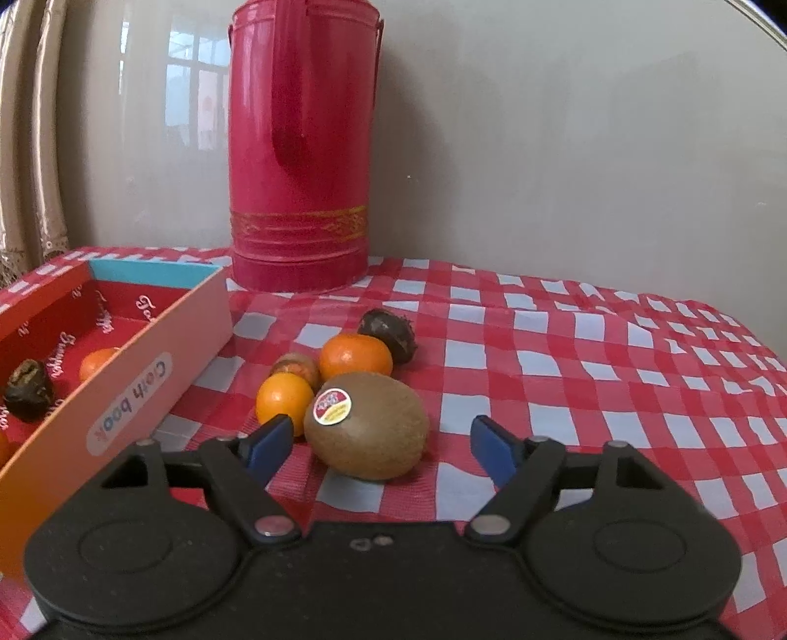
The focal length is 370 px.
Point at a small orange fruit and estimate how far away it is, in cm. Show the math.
Location: (348, 352)
Edge pixels: (320, 358), (390, 352)
Size in pixels = √((390 − 320)² + (358 − 352)²) = 70 px
True size ≈ 4.0 cm
Depth = focal length × true size ÷ size in pixels = 370 × 4.0 ÷ 70 = 21.1 cm
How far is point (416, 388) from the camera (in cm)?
23.1
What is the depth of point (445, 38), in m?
0.33
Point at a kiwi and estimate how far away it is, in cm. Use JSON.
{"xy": [381, 438], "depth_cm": 14.7}
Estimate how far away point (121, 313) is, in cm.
27.6
